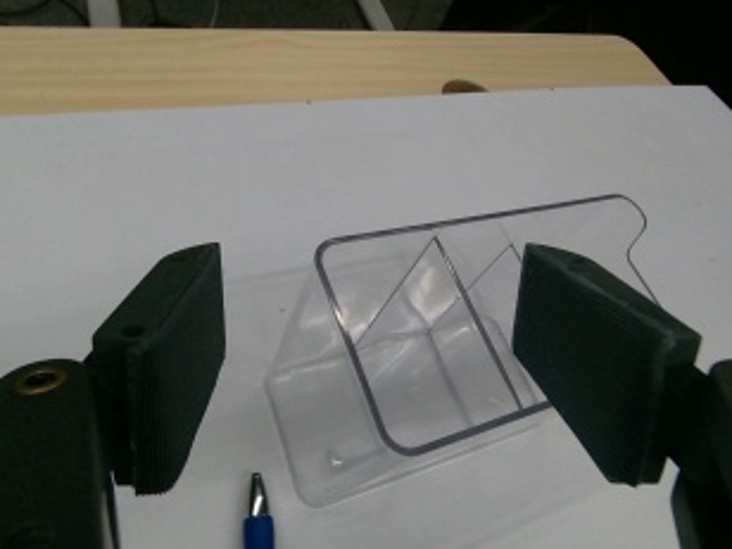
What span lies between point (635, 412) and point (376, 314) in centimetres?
11.6

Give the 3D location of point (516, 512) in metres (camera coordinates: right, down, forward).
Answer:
(0.064, 0.101, 0.222)

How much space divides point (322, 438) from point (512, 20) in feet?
4.412

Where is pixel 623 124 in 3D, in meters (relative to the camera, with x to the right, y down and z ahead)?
(0.197, -0.115, 0.405)

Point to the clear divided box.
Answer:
(452,336)

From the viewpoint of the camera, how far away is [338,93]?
35.5cm

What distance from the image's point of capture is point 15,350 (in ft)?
0.650

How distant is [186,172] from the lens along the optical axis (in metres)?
0.266

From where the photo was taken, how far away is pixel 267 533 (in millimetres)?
185

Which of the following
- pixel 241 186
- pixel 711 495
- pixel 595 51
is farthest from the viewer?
pixel 595 51

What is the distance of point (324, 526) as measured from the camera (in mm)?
200

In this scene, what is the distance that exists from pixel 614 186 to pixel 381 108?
169 millimetres

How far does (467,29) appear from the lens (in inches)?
52.49

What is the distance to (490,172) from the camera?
0.329 metres

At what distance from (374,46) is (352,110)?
103 millimetres

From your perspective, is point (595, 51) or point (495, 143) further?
point (595, 51)

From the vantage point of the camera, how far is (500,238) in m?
0.182

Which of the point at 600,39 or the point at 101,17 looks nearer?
the point at 600,39
